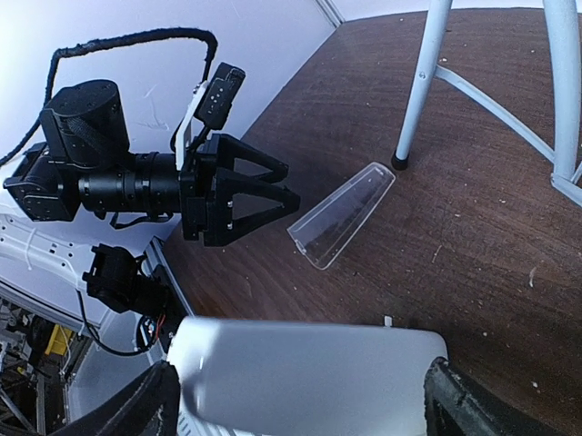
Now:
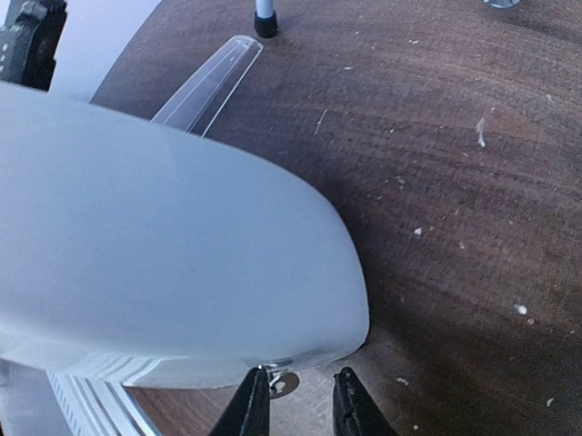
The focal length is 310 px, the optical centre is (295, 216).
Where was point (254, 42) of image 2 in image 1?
[388, 172]
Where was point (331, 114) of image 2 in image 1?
[443, 250]
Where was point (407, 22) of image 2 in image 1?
[500, 182]
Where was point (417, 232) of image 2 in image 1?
[484, 334]
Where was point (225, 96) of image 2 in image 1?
[365, 213]
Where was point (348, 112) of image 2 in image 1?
[455, 250]
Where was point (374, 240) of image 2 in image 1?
[459, 336]
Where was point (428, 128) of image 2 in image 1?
[501, 270]
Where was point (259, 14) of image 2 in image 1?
[397, 156]
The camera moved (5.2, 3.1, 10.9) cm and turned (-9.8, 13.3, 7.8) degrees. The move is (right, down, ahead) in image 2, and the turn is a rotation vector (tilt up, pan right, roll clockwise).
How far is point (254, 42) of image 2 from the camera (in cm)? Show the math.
Match in image 1: (388, 172)
Lens distortion: too large to triangulate
Depth ≈ 24.3 cm
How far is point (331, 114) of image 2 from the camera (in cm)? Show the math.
Match in image 1: (443, 250)
Lens distortion: too large to triangulate
Depth ≈ 18.0 cm
